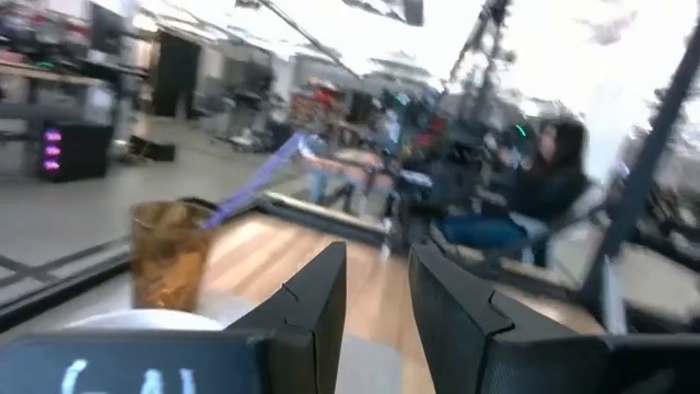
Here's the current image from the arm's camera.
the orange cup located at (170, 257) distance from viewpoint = 1.2 feet
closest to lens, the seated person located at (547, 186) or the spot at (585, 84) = The seated person located at (547, 186)
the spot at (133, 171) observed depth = 12.8 feet
